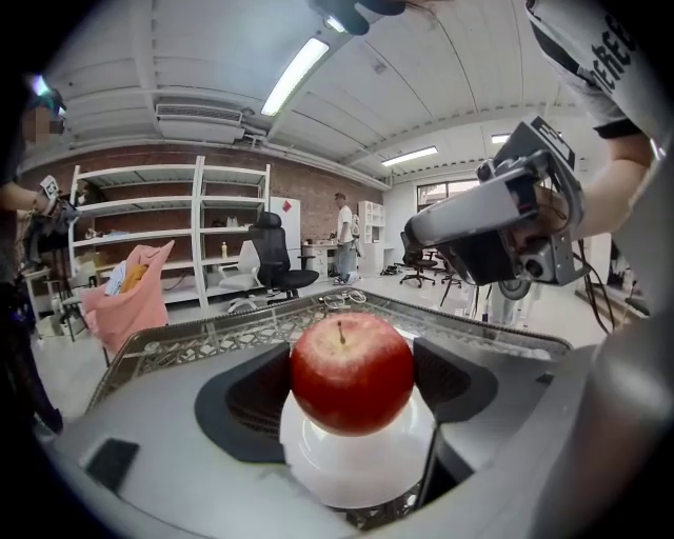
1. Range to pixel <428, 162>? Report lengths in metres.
3.027m
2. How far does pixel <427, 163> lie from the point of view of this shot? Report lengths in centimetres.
308.8cm
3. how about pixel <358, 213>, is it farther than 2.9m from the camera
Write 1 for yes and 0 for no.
1
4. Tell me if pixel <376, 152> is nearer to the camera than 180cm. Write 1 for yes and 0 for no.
0
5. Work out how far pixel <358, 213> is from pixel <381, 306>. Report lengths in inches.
144.3in
